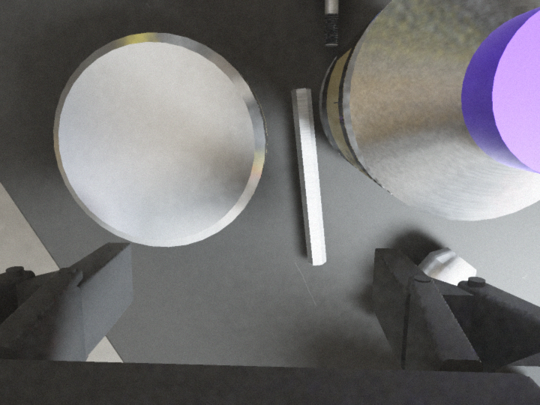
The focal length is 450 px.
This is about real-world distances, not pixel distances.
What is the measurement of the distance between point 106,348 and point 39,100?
1.134 m

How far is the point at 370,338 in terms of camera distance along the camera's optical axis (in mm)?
227

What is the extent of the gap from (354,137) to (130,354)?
176 mm

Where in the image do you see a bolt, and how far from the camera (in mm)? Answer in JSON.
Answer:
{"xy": [331, 22], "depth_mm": 188}

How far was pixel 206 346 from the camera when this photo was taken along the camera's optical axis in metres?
0.230

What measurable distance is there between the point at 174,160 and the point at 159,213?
0.022 m

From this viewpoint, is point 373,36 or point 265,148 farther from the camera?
point 265,148

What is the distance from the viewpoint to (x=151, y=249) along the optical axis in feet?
0.723

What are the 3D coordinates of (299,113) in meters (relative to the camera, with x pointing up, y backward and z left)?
(0.039, -0.198, -0.013)

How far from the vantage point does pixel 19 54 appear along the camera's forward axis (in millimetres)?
203

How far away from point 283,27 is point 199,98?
57mm

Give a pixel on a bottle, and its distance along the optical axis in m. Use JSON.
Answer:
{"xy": [442, 105], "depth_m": 0.093}

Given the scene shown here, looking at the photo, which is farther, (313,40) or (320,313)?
(320,313)

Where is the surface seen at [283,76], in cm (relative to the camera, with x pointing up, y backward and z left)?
(5.7, -20.3, -0.6)

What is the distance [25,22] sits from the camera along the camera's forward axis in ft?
0.658

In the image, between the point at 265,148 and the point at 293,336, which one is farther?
the point at 293,336

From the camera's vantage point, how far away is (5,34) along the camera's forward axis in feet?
0.662

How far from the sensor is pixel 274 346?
229 millimetres

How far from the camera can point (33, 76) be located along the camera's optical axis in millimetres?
205

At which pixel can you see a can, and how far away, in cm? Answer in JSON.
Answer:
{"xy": [160, 139], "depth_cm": 17.5}
